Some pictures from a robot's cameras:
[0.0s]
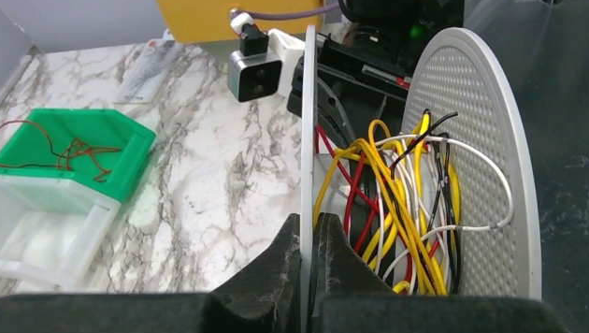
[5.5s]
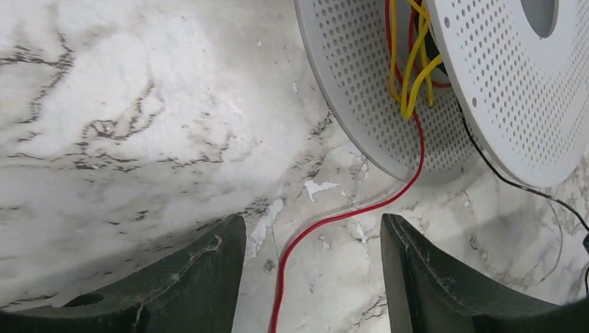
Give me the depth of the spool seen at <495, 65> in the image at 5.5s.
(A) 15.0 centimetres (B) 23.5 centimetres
A
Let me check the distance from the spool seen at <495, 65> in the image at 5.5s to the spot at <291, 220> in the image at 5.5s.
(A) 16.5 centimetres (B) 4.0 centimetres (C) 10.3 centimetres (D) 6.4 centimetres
C
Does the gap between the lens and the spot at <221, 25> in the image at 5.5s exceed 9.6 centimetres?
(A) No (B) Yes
B
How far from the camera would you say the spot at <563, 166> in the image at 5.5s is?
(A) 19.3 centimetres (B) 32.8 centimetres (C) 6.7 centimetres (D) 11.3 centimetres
A
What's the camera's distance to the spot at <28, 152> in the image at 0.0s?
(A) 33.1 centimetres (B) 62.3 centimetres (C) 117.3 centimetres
B
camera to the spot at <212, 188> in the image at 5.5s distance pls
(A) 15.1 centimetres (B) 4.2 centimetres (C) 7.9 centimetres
A
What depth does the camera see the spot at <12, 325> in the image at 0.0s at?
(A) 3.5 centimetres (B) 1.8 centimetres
A
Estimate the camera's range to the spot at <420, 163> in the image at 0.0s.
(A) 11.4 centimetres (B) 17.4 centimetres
B
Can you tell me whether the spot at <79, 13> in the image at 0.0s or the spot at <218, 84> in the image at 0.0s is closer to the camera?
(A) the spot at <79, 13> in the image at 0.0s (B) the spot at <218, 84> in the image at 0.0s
B
